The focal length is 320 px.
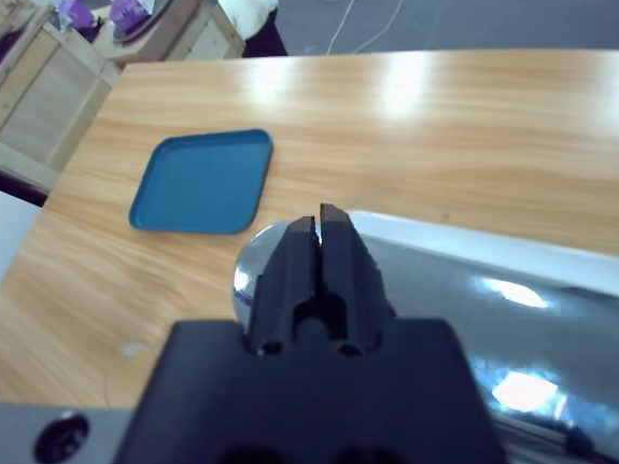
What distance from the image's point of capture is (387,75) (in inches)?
17.28

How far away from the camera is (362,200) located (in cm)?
37.9

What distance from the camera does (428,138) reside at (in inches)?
14.92

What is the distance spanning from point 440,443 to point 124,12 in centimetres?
133.2

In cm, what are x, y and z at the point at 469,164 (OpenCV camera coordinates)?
(17.4, -7.3, 34.9)

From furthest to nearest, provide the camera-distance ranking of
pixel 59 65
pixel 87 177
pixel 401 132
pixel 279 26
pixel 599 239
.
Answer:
pixel 279 26
pixel 59 65
pixel 87 177
pixel 401 132
pixel 599 239

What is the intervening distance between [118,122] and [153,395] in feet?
2.430

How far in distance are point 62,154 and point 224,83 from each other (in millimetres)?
597

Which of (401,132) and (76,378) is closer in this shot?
(401,132)

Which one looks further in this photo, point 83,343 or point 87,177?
point 87,177

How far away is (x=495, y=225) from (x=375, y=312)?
0.297 m

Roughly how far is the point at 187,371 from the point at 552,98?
0.438 m

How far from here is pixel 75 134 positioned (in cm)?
88.1

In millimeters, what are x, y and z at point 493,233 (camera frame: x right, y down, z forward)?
(181, 1, 313)

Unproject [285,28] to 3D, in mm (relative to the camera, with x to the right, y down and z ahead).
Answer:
(-132, -1139, 1836)

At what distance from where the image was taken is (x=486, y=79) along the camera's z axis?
0.382m

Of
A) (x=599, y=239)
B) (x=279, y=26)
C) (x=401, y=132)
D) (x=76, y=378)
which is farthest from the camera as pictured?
(x=279, y=26)

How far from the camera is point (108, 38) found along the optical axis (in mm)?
1104

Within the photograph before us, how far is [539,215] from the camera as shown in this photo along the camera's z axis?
0.304 m

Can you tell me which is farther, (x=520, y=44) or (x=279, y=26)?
(x=279, y=26)

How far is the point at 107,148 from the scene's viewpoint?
628mm

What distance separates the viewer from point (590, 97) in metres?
0.329

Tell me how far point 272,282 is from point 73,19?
1.857 metres
